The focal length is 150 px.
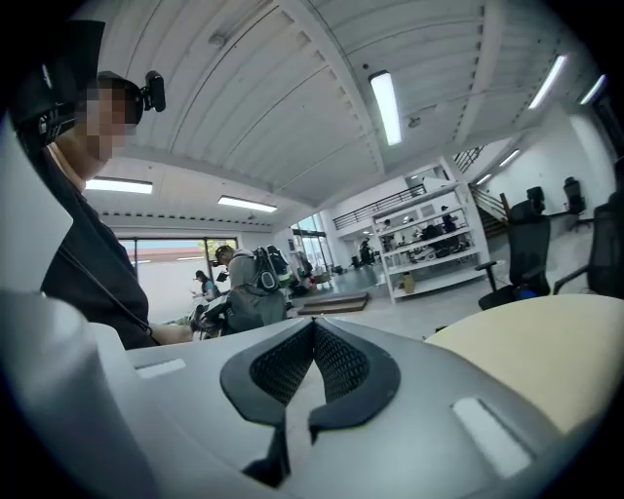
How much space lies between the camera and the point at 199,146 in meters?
1.324

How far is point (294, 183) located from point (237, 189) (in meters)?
1.150

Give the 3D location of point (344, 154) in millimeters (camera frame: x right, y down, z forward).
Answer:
(561, -1651, 2320)

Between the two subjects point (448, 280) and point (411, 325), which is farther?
point (448, 280)

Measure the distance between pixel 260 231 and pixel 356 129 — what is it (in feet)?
12.576

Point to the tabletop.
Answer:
(546, 350)

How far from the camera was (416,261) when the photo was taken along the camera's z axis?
2.640 meters

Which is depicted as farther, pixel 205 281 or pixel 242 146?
pixel 205 281

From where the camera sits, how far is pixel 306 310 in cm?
374.5

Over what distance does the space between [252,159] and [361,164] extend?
2.116 metres

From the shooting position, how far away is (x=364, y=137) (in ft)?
6.470

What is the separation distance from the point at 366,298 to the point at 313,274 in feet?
9.142

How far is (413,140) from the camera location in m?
2.145

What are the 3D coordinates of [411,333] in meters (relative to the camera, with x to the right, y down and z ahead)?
(1.280, 1.116, 1.531)

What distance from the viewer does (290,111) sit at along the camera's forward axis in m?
1.314

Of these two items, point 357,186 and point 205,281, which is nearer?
point 205,281

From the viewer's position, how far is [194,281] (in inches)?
114.29

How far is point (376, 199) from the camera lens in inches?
330.47
